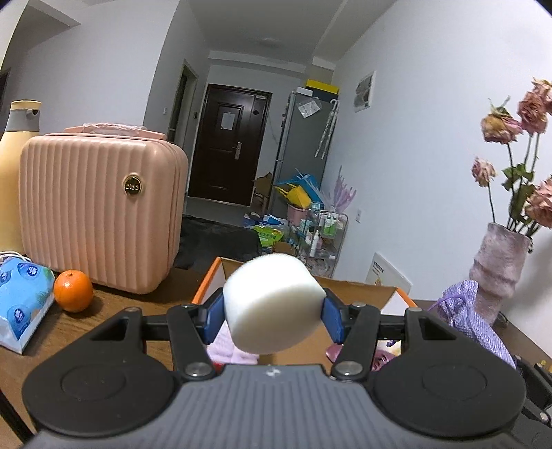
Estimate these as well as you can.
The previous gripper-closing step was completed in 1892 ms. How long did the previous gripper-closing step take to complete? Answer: The previous gripper-closing step took 1892 ms.
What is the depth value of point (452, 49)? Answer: 79.5 cm
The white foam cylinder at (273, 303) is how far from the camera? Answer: 12.1 cm
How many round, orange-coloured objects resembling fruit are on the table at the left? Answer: There is one such object.
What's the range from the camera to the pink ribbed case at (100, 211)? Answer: 30.4 cm
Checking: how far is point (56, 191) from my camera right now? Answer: 28.4 cm
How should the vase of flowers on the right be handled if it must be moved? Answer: It should be held firmly by the vase and kept upright so that the flowers are not damaged.
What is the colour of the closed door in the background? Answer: The closed door is dark brown.
